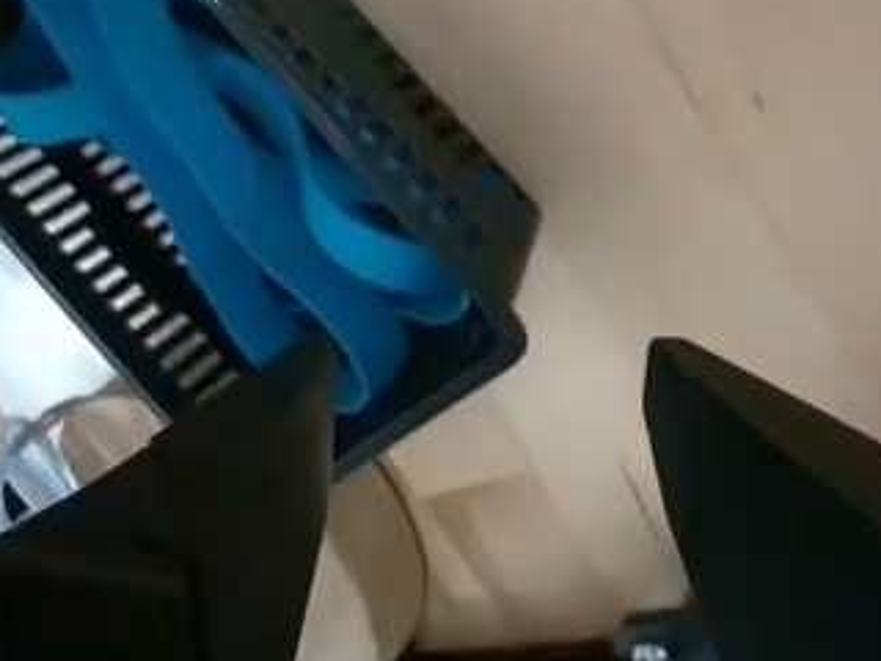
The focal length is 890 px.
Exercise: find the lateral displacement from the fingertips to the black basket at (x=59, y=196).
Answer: Left by 11.2 cm
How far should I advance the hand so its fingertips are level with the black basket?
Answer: ~15.3 cm
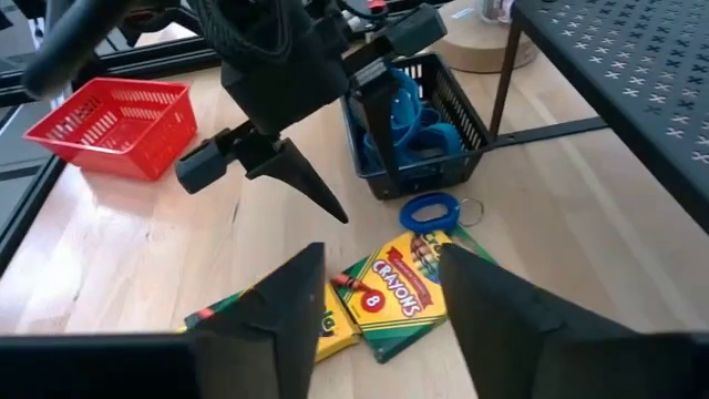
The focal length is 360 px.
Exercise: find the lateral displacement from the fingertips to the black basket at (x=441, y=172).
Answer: Right by 6.4 cm
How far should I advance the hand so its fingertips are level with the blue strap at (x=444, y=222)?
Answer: ~17.1 cm
